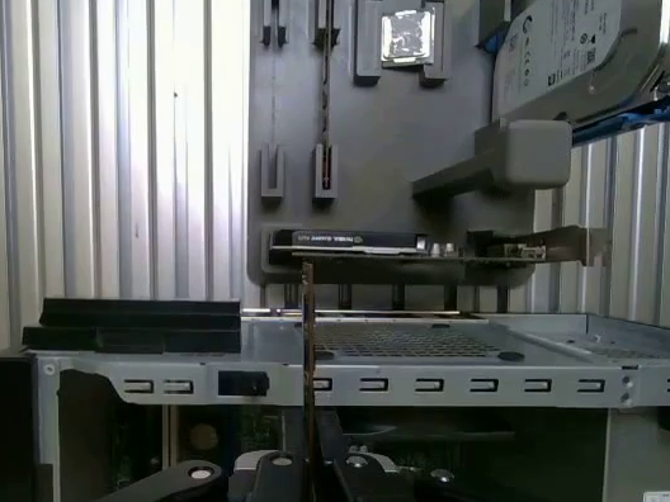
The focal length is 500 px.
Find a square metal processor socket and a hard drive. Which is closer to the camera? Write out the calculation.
Square metal processor socket: pixel (407, 29), depth: about 33.4 cm
Hard drive: pixel (585, 56), depth: about 25.3 cm
Depths: 25.3 < 33.4
Answer: hard drive
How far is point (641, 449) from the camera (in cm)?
21.8
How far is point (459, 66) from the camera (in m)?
0.345
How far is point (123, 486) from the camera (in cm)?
35.6
